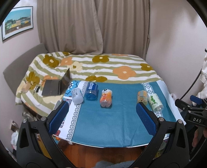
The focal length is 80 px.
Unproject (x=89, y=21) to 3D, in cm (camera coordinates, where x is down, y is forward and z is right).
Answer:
(-95.4, 105.4, -21.4)

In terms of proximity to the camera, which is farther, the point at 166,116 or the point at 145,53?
the point at 145,53

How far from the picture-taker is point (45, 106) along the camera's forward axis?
595mm

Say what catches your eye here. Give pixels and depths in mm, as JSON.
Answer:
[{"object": "flowered striped cover", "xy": [98, 64], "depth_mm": 1085}, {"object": "frosted white cup", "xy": [77, 95], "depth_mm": 380}, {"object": "blue cup", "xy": [91, 91], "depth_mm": 403}, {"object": "yellow-orange cup", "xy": [142, 97], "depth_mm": 366}, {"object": "open laptop", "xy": [57, 85], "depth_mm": 793}, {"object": "orange-and-white cup", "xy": [106, 98], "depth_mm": 370}]

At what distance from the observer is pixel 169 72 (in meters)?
0.774

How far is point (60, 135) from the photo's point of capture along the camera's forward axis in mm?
253

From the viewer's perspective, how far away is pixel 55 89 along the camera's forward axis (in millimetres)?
735

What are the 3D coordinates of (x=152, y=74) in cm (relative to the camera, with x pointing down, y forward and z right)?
(-5.4, 85.2, 60.8)

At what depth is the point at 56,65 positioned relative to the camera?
110.4 centimetres

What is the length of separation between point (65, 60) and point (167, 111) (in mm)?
1457

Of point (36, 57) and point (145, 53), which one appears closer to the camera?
point (36, 57)

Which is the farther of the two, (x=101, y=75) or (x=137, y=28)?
(x=137, y=28)

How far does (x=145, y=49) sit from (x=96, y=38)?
0.946m

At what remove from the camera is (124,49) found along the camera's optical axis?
1.459 m

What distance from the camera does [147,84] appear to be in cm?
54.3

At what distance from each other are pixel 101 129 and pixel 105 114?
0.275 feet

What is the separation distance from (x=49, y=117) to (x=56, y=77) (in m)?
0.999

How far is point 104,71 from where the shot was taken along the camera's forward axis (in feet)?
3.163
